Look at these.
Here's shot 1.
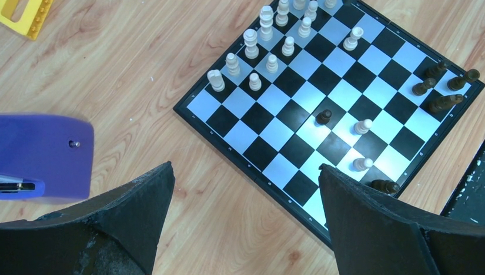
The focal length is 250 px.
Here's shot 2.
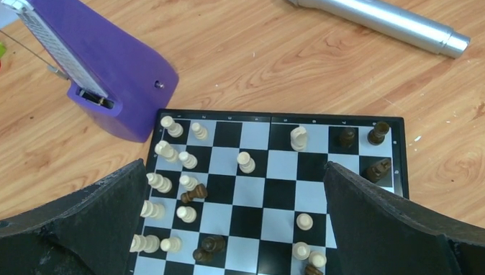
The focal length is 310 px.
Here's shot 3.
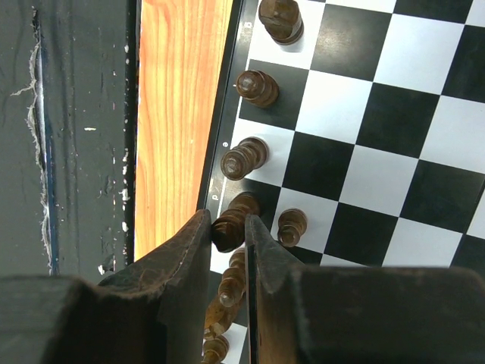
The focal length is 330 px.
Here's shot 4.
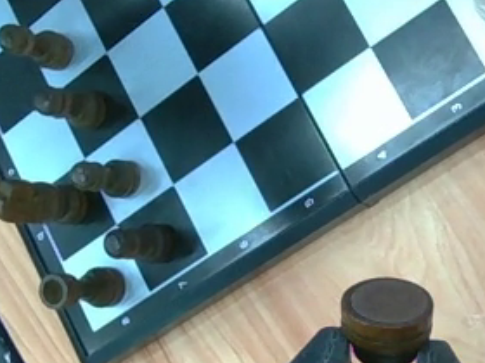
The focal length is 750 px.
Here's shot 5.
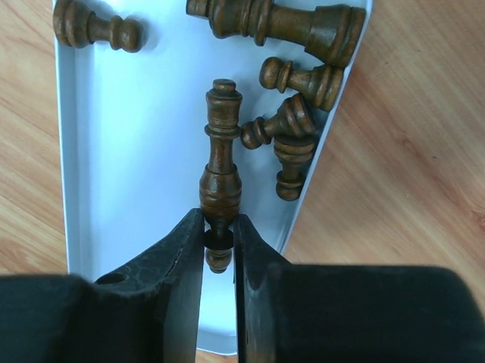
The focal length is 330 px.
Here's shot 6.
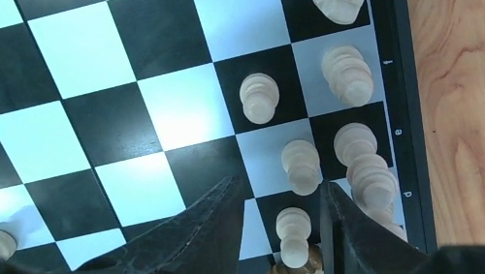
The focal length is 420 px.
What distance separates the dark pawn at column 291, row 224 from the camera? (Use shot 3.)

174 mm

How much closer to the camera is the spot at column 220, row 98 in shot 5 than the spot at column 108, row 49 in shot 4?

220 mm

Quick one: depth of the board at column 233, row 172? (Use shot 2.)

343 mm

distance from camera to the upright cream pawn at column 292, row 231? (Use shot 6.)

179 mm

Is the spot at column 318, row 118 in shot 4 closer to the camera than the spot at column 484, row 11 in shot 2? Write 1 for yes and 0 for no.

1

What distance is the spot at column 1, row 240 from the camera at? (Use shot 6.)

202 mm

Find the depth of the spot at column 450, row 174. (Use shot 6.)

195 mm

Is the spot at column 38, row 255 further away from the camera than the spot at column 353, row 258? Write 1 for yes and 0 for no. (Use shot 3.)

1

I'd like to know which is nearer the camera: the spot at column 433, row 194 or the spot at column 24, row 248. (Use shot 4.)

the spot at column 433, row 194

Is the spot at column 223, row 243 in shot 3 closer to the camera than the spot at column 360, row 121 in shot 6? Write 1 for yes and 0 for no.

1

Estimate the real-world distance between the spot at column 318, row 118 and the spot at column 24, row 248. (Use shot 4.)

163 mm

